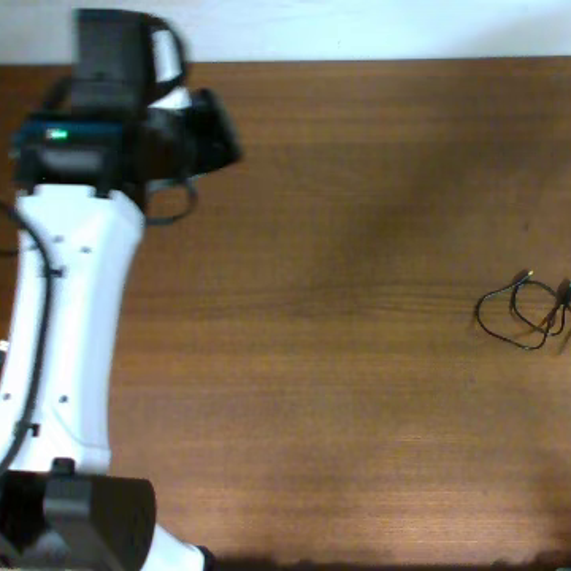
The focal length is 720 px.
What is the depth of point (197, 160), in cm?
63.1
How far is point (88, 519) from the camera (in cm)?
40.4
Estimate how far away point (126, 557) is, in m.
0.458
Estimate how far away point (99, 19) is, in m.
0.506
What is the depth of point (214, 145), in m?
0.641
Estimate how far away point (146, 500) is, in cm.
49.1
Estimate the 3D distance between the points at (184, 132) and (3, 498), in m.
0.307
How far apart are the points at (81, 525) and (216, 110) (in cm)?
36.6
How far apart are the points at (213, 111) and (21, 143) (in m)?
0.186
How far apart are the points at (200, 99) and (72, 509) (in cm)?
36.9
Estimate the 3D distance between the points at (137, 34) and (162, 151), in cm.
8.7
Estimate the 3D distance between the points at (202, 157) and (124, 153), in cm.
17.2
